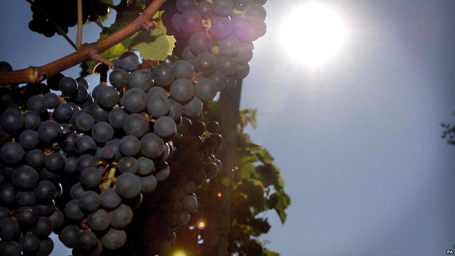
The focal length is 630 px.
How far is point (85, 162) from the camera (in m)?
0.368
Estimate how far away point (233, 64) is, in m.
0.408
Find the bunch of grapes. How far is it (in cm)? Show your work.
Position in the image: (179, 186)
Endpoints: (147, 254), (211, 121)
Apparent span = sqrt((211 - 147)**2 + (254 - 121)**2) = 148 px
Real span ~ 10.5 cm
Depth = focal length * real span / apparent span = 630 * 10.5 / 148 = 44.7 cm
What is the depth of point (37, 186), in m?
0.379
